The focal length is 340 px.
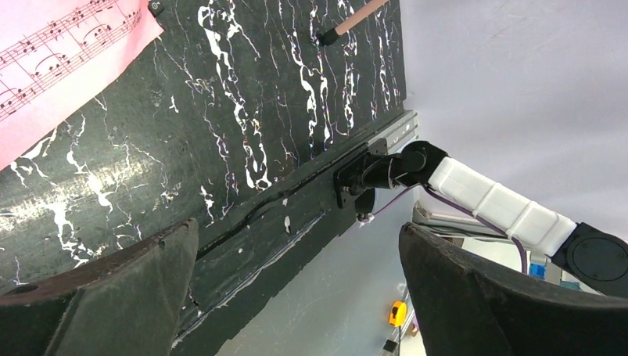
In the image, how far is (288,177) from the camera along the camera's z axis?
1.560 feet

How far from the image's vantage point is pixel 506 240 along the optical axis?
32.11 inches

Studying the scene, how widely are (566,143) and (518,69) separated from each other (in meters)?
0.182

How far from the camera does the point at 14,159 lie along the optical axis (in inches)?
7.98

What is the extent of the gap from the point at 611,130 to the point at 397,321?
23.47 inches

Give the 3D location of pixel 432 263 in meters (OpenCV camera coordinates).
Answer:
(0.039, 0.028, 0.111)

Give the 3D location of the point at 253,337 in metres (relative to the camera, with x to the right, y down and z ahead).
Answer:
(-0.079, 0.210, 0.438)

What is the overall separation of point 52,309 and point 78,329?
0.034 ft

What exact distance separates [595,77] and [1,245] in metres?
0.866

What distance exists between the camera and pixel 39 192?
0.237 meters

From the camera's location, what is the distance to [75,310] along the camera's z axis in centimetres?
6.7

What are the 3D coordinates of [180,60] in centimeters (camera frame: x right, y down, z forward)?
(-12.9, -11.3, 32.2)

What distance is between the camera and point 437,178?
1.759 feet

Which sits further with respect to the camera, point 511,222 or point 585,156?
point 585,156

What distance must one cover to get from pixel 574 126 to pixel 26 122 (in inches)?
33.29

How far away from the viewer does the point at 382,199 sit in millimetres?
739

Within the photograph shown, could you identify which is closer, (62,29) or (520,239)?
(62,29)

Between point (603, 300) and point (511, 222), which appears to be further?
point (511, 222)

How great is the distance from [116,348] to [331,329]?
575mm

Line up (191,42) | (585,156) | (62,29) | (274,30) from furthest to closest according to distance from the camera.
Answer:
(585,156) > (274,30) > (191,42) > (62,29)

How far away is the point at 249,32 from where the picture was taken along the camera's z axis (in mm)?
392

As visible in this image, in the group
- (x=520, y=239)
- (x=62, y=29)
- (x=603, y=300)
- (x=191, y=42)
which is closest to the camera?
(x=603, y=300)

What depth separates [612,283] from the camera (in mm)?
393
